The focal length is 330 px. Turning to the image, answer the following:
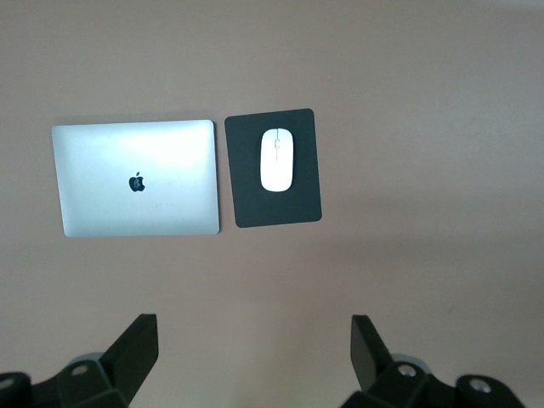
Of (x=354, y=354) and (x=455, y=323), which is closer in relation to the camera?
(x=354, y=354)

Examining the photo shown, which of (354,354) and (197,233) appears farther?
(197,233)

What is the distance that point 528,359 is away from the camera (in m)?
0.66

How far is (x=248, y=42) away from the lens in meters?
0.58

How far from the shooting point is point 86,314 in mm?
661

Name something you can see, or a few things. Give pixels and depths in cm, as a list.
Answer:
- laptop [134, 178]: 61.3 cm

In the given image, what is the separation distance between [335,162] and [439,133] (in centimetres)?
19.6

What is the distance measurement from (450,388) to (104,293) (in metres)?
0.69

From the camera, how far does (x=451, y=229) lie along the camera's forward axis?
0.62m

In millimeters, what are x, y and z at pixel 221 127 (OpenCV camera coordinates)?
(-98, -146, 605)

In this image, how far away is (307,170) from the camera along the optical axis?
613 millimetres

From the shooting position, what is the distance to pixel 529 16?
572mm

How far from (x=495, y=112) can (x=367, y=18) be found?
289 millimetres

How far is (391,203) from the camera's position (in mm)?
620

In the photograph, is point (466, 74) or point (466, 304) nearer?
point (466, 74)

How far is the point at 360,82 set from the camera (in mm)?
590

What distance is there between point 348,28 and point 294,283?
47.9 cm

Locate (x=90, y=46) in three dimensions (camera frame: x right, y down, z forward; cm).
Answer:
(-33.2, -29.1, 58.8)
